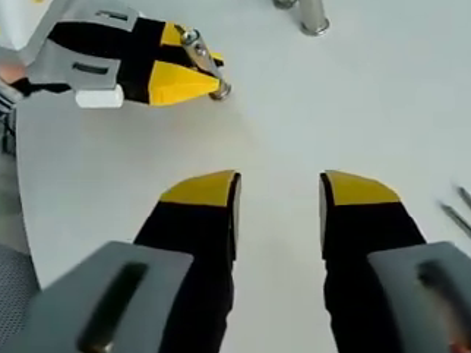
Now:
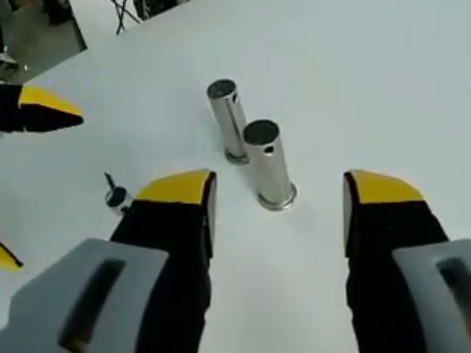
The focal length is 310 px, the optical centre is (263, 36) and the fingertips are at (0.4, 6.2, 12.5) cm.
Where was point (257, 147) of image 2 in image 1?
out of view
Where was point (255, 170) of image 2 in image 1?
[298, 5]
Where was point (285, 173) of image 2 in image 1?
[321, 7]
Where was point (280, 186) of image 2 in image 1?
[317, 16]
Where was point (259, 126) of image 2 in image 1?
out of view
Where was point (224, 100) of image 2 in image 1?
out of view
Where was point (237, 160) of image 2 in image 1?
[283, 5]
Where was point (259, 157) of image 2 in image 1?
out of view
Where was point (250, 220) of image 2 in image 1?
[293, 44]
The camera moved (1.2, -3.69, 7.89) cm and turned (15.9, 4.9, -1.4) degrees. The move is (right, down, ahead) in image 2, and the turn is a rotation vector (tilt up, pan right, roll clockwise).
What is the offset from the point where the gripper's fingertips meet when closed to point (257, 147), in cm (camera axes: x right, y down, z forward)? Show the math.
Match in image 1: out of view, so can't triangulate
Depth ~ 14.8 cm
Right of the camera ~ -0.3 cm
Down from the camera ~ 5.5 cm
Offset = (right, down, depth) - fingertips = (-0.3, 5.5, 14.8) - (0.4, 6.2, 12.5) = (-0.7, -0.7, 2.3) cm
Between the fingers? no
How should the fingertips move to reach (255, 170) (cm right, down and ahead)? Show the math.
Match in image 1: (298, 5)
Lens distortion: too large to triangulate
Depth ~ 16.1 cm
Right of the camera ~ -0.5 cm
Down from the camera ~ 7.5 cm
Offset = (right, down, depth) - fingertips = (-0.5, 7.5, 16.1) - (0.4, 6.2, 12.5) = (-0.9, 1.3, 3.6) cm
Between the fingers? no
